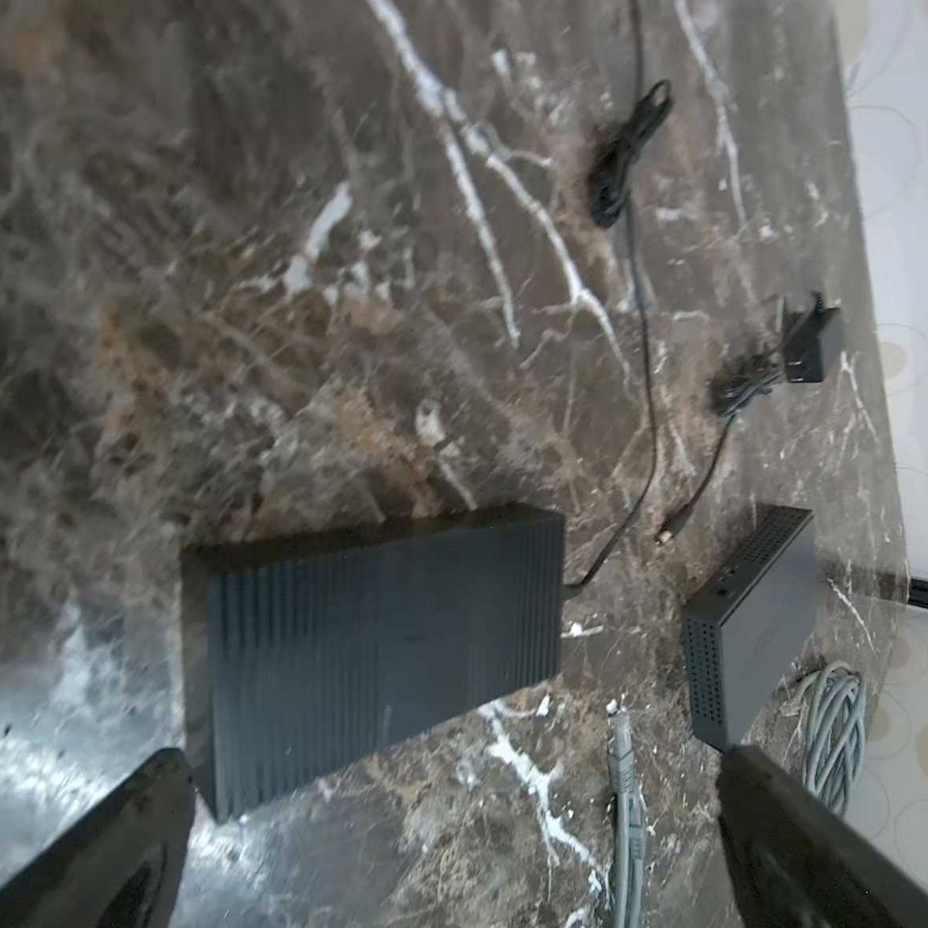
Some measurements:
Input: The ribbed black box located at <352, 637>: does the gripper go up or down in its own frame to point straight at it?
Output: down
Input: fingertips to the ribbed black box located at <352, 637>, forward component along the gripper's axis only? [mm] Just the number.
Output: 64
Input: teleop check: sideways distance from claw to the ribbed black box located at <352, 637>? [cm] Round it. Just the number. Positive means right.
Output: -3
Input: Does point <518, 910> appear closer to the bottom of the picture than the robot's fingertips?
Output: yes
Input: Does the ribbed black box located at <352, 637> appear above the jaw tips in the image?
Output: yes
